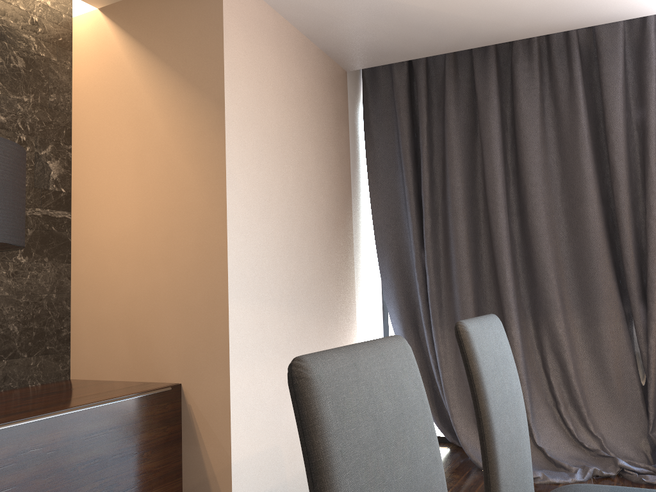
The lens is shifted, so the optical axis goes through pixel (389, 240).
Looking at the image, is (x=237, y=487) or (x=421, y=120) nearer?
(x=237, y=487)

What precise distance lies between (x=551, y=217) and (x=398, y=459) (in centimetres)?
288

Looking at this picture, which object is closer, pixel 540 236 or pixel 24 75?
pixel 24 75

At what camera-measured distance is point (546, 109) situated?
3.58 metres

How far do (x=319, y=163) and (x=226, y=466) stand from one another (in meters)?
1.68

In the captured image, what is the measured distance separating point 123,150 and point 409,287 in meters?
1.98

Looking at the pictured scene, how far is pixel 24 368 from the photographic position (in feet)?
8.26

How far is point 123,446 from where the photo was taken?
2140 millimetres

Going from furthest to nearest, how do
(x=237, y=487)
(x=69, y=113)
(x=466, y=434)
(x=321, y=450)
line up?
(x=466, y=434) → (x=69, y=113) → (x=237, y=487) → (x=321, y=450)

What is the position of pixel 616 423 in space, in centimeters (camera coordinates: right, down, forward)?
(133, 108, 331)

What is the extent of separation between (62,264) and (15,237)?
82 centimetres

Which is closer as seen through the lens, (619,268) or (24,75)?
(24,75)

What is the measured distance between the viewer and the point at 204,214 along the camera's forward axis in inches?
95.7

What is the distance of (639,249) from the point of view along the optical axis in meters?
3.38

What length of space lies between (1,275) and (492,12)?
8.81 ft

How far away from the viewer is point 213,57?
2.47 m

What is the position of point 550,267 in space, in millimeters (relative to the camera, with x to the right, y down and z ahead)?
(977, 165, 3430)

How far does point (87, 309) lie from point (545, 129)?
9.11ft

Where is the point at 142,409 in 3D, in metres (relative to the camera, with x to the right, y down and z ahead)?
(-0.98, 0.67, 2.23)

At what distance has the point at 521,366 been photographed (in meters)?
3.33

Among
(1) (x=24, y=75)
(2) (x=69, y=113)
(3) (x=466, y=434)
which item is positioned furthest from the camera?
(3) (x=466, y=434)

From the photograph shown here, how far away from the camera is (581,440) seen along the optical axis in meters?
3.24

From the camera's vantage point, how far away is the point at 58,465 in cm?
190
